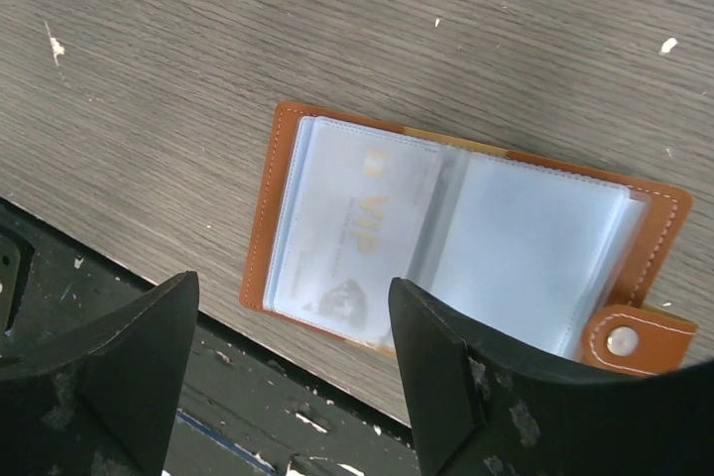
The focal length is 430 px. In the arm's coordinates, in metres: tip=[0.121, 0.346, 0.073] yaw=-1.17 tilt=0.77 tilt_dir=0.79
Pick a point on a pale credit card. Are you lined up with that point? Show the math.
Pale credit card: pixel (370, 173)
Going straight down, the gripper lands at: (329, 258)
Error right in the picture ≈ 0.016 m
Error up in the picture ≈ 0.039 m
Picture right, in the arm's axes = (cos(yaw), sin(yaw)) = (cos(-1.17), sin(-1.17)) = (0.390, -0.921)
Picture up, in the arm's axes = (-sin(yaw), cos(yaw)) = (0.921, 0.390)
Move = error right · picture right + error up · picture up = 0.016 · (0.390, -0.921) + 0.039 · (0.921, 0.390) = (0.042, 0.000) m
Goal = tip + move = (0.121, 0.346) + (0.042, 0.000) = (0.163, 0.346) m
Distance to move = √(0.042² + 0.000²) = 0.042 m
Lined up (within 0.02 m)? 0.042 ≥ 0.02, so no
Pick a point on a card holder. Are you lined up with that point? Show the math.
Card holder: pixel (667, 207)
Going straight down, the gripper lands at: (329, 258)
Error right in the picture ≈ 0.117 m
Error up in the picture ≈ 0.030 m
Picture right, in the arm's axes = (cos(yaw), sin(yaw)) = (cos(-1.17), sin(-1.17)) = (0.390, -0.921)
Picture up, in the arm's axes = (-sin(yaw), cos(yaw)) = (0.921, 0.390)
Move = error right · picture right + error up · picture up = 0.117 · (0.390, -0.921) + 0.030 · (0.921, 0.390) = (0.073, -0.096) m
Goal = tip + move = (0.121, 0.346) + (0.073, -0.096) = (0.194, 0.250) m
Distance to move = √(0.073² + (-0.096)²) = 0.121 m
Lined up (within 0.02 m)? 0.121 ≥ 0.02, so no
